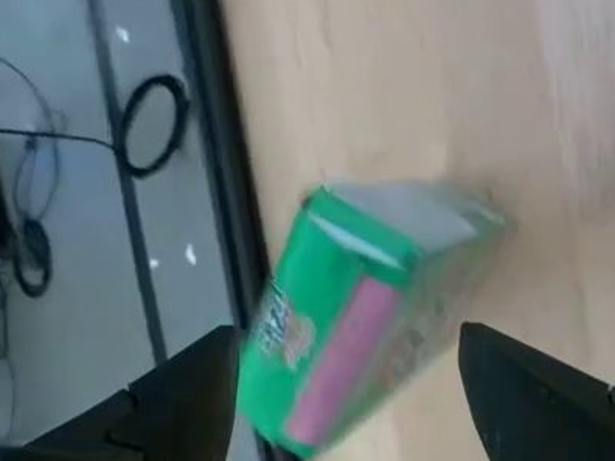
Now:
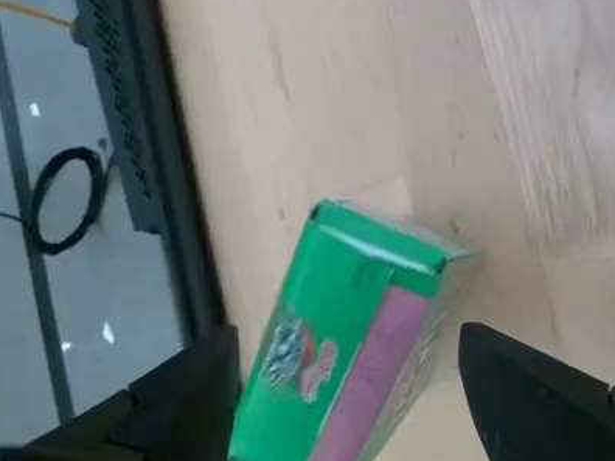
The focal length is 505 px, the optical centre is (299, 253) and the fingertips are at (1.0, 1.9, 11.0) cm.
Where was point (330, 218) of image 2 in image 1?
[319, 206]
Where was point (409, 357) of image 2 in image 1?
[386, 339]
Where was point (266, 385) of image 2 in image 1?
[261, 352]
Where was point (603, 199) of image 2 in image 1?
out of view
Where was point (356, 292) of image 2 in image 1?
[332, 280]
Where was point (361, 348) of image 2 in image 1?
[335, 330]
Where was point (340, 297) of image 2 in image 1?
[319, 283]
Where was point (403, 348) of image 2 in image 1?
[376, 332]
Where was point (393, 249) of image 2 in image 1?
[372, 240]
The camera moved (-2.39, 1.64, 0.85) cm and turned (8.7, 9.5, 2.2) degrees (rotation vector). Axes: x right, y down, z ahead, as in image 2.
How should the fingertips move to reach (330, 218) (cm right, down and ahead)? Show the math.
Same point in image 1: (319, 206)
Lens distortion: small
Corrected for the turn = (319, 206) rotated by (-8.7, -9.5, -2.2) degrees = (234, 284)
Disparity in x = 234 - 330 = -96 px
Pixels from centre = 234 - 299 = -65 px
Depth = (focal length · move right - pixels from centre · move ahead) / disparity = (505 · (-2.39) - (-65) · 0.85) / (-96) = (-1206.95 - (-55.25)) / (-96) = -1151.7 / (-96) = 12.0 cm
Right of the camera = (x - centre x) · depth / focal length = (330 - 299) · 12.0 / 505 = 0.7 cm
Down from the camera = (y - centre y) · depth / focal length = (218 - 253) · 12.0 / 505 = -0.8 cm
Offset = (right, down, depth) - fingertips = (0.7, -0.8, 12.0) - (1.0, 1.9, 11.0) = (-0.3, -2.7, 1.0) cm
Between the fingers? no
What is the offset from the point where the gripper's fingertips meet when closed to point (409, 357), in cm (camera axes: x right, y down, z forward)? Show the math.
Same point in image 1: (386, 339)
Lens distortion: small
Corrected for the turn = (386, 339) rotated by (-8.7, -9.5, -2.2) degrees = (308, 417)
Disparity in x = 308 - 409 = -101 px
Pixels from centre = 308 - 299 = 9 px
Depth = (focal length · move right - pixels from centre · move ahead) / disparity = (505 · (-2.39) - 9 · 0.85) / (-101) = (-1206.95 - 7.65) / (-101) = -1214.6 / (-101) = 12.0 cm
Right of the camera = (x - centre x) · depth / focal length = (409 - 299) · 12.0 / 505 = 2.6 cm
Down from the camera = (y - centre y) · depth / focal length = (357 - 253) · 12.0 / 505 = 2.5 cm
Offset = (right, down, depth) - fingertips = (2.6, 2.5, 12.0) - (1.0, 1.9, 11.0) = (1.6, 0.6, 1.0) cm
Between the fingers? maybe
